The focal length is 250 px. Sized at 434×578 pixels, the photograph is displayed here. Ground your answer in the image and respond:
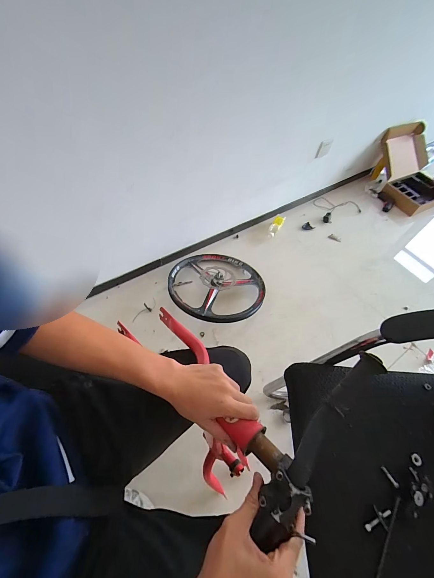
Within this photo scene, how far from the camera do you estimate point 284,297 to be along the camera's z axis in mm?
1155

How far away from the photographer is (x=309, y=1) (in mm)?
485

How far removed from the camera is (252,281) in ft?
3.738

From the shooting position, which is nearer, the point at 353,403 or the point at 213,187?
the point at 353,403

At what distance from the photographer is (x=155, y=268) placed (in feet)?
3.851

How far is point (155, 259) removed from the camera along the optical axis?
115.7 centimetres

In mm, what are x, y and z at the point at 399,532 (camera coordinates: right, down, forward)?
(292, 391, 408)

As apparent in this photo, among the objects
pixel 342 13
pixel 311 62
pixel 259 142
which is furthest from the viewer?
pixel 259 142

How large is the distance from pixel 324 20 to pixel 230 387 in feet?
2.745

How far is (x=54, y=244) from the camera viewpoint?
842mm

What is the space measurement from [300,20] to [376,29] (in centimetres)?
49.9

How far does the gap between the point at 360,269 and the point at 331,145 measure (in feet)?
2.184

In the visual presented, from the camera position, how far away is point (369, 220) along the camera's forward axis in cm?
154.9

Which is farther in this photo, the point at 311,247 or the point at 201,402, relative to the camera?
the point at 311,247

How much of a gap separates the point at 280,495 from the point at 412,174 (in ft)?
7.137

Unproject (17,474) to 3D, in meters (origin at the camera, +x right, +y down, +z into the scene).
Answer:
(-0.216, 0.201, 0.276)

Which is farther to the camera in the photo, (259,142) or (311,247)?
(311,247)

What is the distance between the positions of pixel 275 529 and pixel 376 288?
122.8 cm

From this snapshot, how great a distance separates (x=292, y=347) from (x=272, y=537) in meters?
0.780

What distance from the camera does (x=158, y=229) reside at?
104.2 cm

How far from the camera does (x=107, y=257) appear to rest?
94.5 cm

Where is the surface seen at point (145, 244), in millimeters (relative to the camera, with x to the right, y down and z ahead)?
(-297, -183, 1055)

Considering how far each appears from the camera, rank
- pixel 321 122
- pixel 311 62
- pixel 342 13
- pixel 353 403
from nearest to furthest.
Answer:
pixel 353 403 → pixel 342 13 → pixel 311 62 → pixel 321 122
